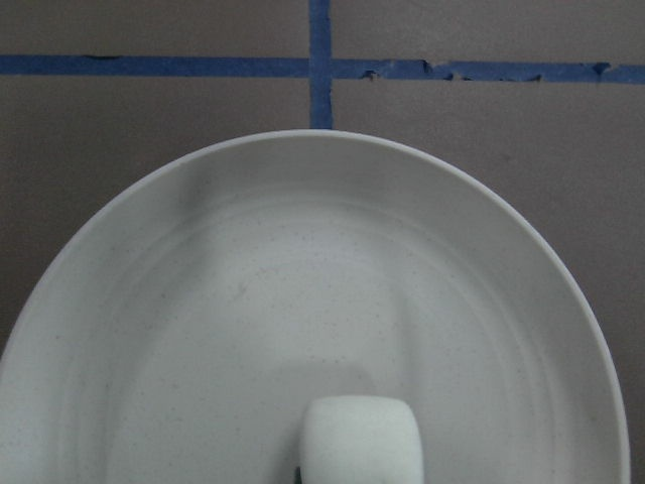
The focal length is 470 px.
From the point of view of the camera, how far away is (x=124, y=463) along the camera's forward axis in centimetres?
16.3

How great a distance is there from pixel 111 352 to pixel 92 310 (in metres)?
0.02

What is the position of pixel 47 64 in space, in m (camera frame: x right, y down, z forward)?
(-0.121, -0.079, 0.205)

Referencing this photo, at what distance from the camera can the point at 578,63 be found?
217 millimetres

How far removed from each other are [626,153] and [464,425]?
5.47 inches

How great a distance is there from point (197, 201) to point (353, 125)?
75 mm

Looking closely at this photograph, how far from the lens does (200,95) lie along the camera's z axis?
204 millimetres

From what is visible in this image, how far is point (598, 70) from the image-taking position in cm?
21.6

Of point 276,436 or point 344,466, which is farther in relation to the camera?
point 276,436

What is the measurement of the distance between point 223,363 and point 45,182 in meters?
0.10

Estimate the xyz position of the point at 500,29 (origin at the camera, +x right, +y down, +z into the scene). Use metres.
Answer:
(0.083, -0.101, 0.220)

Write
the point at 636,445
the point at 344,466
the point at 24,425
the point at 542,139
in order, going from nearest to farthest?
the point at 344,466
the point at 24,425
the point at 636,445
the point at 542,139

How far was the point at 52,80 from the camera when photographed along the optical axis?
203 mm

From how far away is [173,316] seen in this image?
176 mm

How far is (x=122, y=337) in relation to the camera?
173 mm

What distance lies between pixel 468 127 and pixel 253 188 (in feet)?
0.32

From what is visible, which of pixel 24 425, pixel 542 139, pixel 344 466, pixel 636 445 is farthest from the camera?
pixel 542 139

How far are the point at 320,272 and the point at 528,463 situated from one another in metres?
0.10

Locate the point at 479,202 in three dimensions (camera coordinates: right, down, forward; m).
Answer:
(0.058, -0.016, 0.173)

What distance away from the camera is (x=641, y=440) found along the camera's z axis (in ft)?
0.58

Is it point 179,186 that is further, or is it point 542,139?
point 542,139

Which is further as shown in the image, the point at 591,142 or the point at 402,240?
the point at 591,142

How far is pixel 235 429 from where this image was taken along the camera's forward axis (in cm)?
16.8
